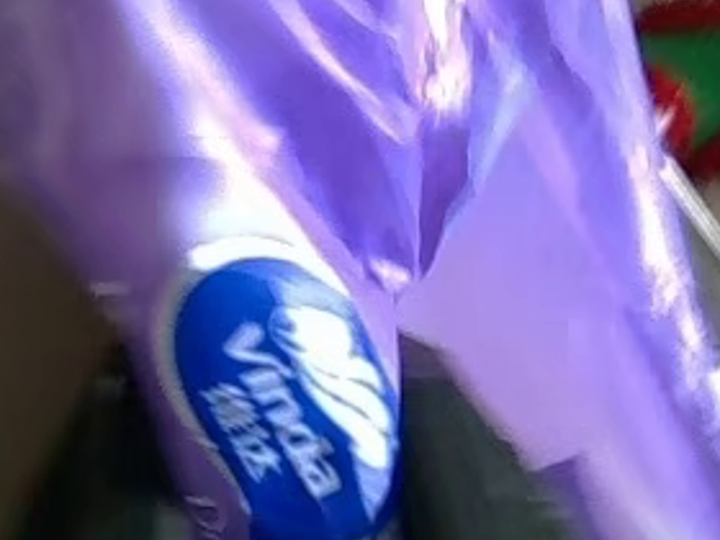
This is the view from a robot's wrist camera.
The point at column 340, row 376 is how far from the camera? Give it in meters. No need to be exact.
Depth: 0.07 meters.
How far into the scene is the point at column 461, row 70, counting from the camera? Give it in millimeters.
106 millimeters, roughly.
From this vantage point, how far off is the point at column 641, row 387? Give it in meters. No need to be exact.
I'd say 0.13 meters.
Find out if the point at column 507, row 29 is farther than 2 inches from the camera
Yes
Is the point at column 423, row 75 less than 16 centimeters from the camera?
Yes
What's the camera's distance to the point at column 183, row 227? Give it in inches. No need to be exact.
It's 3 inches away.
